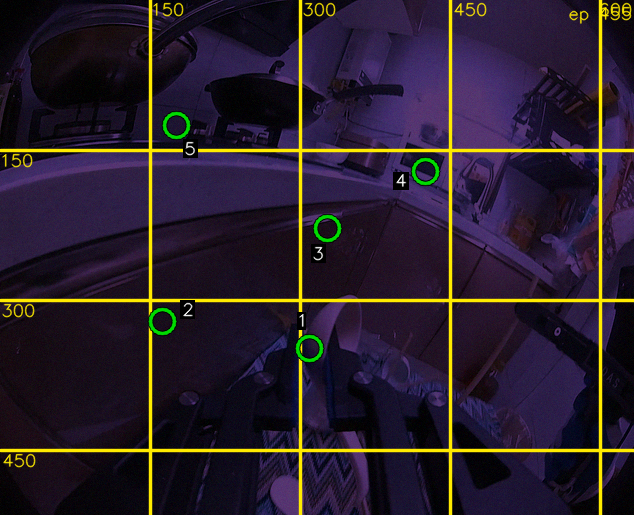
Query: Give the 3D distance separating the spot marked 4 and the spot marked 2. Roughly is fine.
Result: Roughly 1565 millimetres.
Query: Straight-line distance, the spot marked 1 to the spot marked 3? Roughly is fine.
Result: Roughly 368 millimetres.
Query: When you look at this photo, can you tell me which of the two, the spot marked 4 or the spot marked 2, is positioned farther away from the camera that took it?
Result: The spot marked 4.
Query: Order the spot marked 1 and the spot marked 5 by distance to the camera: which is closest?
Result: The spot marked 1.
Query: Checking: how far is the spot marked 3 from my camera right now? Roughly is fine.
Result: Roughly 452 millimetres.
